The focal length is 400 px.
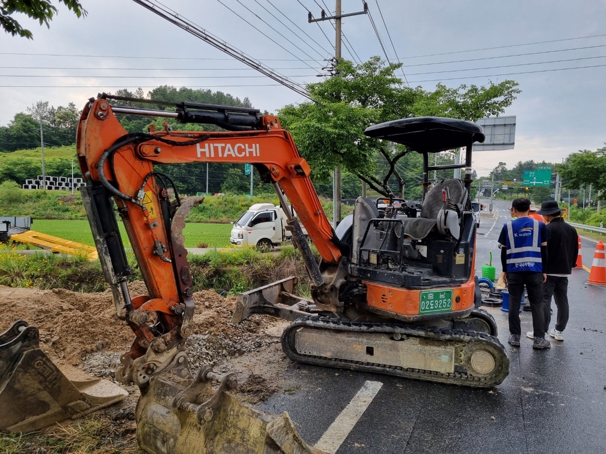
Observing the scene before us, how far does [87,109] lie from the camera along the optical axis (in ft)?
9.72

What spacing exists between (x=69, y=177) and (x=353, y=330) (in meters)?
60.3

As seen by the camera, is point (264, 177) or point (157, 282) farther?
point (264, 177)

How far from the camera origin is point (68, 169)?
57.0 m

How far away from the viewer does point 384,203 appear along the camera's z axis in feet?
20.6

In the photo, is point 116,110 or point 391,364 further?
point 391,364

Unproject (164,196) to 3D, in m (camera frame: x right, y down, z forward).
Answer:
(-1.18, -0.26, 3.41)

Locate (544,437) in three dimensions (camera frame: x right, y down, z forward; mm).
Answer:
(2094, 1820, 3484)

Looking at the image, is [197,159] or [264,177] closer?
[197,159]

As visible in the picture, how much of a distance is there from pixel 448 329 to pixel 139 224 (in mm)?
3450

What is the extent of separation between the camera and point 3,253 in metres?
8.24

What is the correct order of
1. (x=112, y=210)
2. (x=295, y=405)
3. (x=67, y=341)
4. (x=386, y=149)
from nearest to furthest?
(x=112, y=210) < (x=295, y=405) < (x=67, y=341) < (x=386, y=149)

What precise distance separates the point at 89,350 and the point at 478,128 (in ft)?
17.6

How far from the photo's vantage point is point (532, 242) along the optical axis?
5426 millimetres

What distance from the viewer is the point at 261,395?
4105 mm

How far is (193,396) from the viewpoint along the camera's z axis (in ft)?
9.45

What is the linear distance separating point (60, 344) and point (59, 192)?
136 ft

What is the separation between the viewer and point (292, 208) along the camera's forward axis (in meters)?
4.66

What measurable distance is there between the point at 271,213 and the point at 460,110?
8062 millimetres

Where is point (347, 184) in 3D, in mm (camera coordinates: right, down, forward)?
(5943, -5663, 54219)

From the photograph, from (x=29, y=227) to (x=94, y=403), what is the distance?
554 inches

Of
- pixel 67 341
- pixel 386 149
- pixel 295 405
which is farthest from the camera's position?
pixel 386 149

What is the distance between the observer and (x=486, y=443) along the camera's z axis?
3402mm
